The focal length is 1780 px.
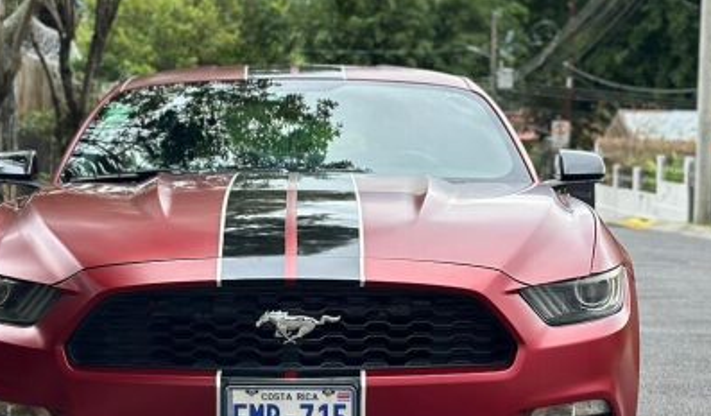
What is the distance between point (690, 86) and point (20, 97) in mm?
39716

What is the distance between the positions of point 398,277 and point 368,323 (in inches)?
6.1

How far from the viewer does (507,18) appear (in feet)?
214

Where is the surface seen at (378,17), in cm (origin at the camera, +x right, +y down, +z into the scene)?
(75, -619, 5800)

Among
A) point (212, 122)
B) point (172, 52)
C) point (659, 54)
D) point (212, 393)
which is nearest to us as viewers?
point (212, 393)

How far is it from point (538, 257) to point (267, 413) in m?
0.92

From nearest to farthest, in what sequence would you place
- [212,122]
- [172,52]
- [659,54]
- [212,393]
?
[212,393] < [212,122] < [172,52] < [659,54]

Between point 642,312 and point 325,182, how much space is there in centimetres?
785

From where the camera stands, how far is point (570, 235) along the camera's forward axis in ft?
17.5

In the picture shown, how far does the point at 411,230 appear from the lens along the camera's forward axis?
519cm

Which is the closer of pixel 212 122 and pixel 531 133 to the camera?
pixel 212 122

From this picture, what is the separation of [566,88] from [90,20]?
72.7ft

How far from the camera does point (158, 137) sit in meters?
6.50

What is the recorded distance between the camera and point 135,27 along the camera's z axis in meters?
54.6

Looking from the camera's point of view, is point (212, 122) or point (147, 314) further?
point (212, 122)

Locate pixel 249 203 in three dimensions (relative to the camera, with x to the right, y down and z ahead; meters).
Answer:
(-0.32, -0.01, 5.43)

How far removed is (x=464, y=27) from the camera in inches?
2457

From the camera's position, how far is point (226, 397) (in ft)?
15.9

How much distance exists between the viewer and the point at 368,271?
4.92 m

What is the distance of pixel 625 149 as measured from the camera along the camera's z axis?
62336mm

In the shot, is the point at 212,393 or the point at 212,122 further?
the point at 212,122

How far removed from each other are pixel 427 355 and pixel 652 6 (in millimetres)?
62292

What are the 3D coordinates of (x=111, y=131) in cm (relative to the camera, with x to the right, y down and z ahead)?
(-91, -28, 662)
